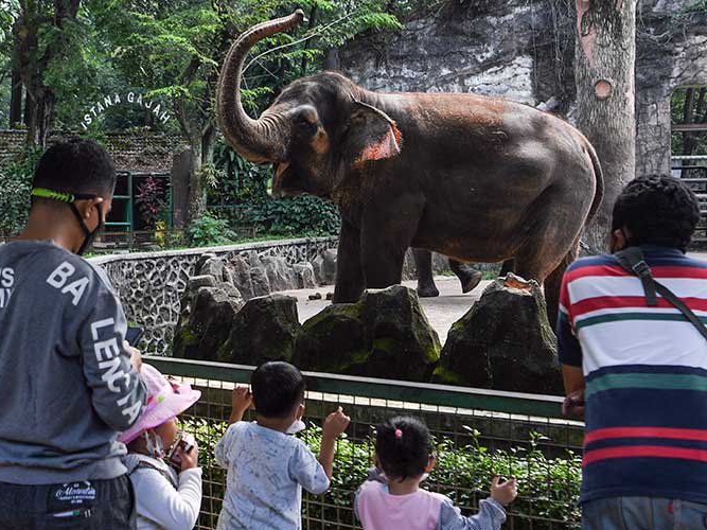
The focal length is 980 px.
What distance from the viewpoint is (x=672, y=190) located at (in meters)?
2.34

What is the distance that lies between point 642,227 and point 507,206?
4288 mm

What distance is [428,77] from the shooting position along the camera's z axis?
19067 mm

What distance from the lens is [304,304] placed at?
461 inches

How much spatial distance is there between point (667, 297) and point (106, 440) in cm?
133

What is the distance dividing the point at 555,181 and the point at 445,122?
3.02 ft

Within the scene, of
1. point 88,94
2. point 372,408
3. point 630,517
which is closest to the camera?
point 630,517

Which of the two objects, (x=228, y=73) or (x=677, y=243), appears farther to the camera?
(x=228, y=73)

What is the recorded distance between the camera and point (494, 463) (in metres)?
3.30

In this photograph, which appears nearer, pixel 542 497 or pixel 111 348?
pixel 111 348

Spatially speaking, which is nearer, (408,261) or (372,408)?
(372,408)

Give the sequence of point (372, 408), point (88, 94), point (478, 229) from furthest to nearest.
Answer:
point (88, 94) → point (478, 229) → point (372, 408)

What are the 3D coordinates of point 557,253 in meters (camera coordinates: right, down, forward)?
(1.41, -0.08, 6.78)

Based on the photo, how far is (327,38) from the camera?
62.6 feet

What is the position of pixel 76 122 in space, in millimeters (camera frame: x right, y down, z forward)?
(-8153, -4201, 28790)

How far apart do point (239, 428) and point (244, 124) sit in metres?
3.22

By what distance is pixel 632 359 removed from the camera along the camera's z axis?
2.20 m

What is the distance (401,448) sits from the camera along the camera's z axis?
260cm

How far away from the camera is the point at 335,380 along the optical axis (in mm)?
2898

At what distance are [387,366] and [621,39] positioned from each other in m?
7.27

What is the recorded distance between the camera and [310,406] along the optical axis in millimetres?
3757

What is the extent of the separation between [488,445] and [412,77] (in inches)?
631

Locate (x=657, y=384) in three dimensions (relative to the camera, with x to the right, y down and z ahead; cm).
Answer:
(68, 27, 218)
